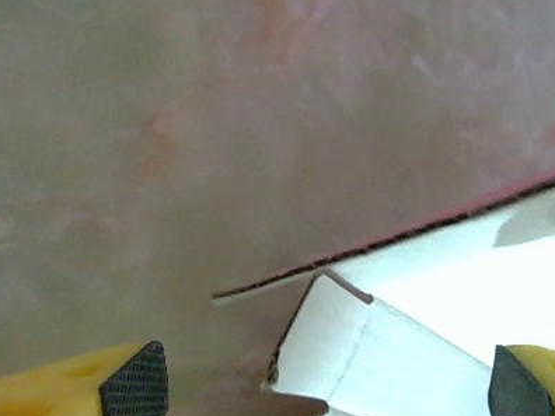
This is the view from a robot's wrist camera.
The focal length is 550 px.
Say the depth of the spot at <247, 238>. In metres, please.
Approximately 0.135 m.
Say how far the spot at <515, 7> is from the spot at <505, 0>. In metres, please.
Approximately 0.009 m.
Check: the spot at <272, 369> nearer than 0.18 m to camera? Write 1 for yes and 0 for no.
1
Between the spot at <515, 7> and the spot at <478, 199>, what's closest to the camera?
The spot at <478, 199>.
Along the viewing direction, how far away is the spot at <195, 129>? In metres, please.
Approximately 0.127 m.
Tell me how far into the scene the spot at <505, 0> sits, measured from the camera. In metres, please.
Approximately 0.235 m.
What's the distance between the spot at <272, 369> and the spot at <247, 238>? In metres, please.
Approximately 0.033 m.
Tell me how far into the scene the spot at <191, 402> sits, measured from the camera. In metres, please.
Approximately 0.124 m.
